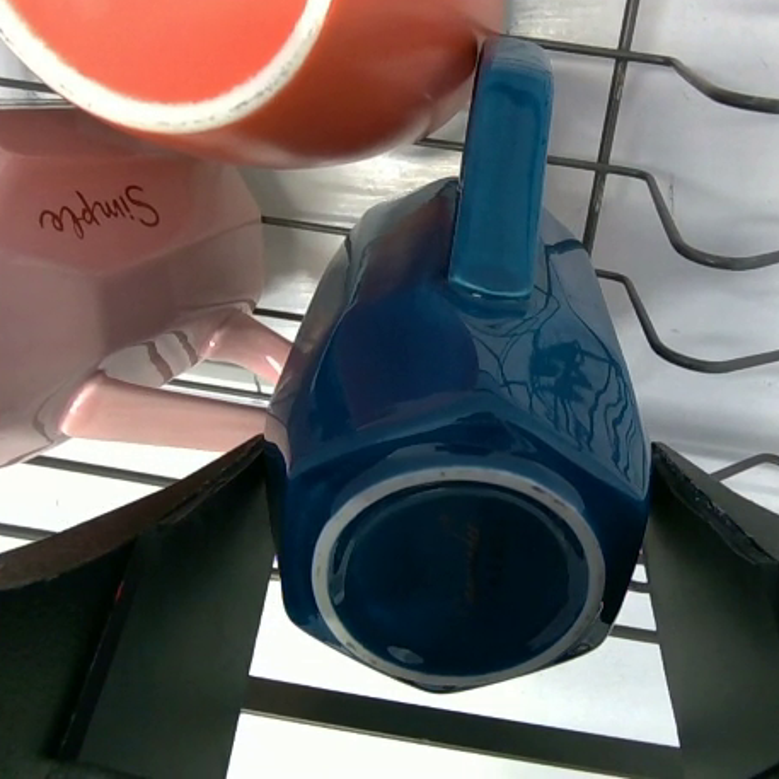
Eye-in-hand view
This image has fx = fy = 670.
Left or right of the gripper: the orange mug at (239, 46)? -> The orange mug at (239, 46)? left.
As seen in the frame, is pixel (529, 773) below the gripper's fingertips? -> Yes.
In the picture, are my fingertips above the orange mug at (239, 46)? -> No.
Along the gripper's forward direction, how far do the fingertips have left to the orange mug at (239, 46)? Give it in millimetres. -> Approximately 13 mm.
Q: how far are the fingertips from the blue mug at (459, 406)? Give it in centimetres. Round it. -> About 5 cm.
